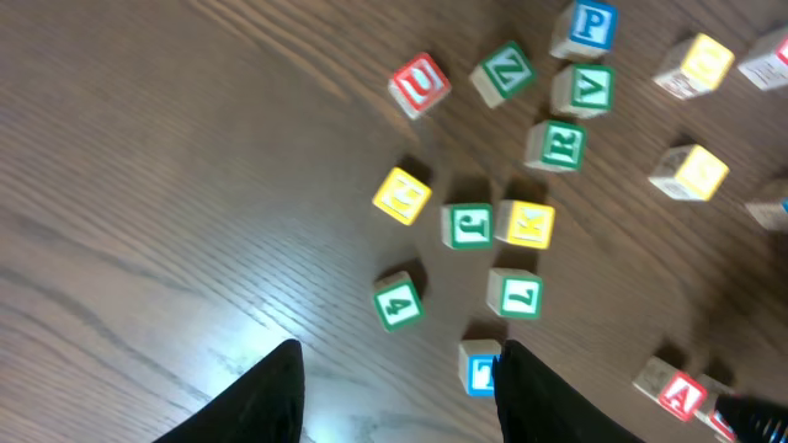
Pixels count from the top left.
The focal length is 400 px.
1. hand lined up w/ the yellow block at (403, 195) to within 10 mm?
No.
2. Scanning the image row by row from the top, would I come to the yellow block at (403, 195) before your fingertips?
Yes.
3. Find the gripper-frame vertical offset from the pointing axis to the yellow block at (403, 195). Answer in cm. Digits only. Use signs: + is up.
-3.1
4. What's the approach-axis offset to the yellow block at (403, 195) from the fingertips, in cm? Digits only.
18.2
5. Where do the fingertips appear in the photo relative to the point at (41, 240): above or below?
Below.
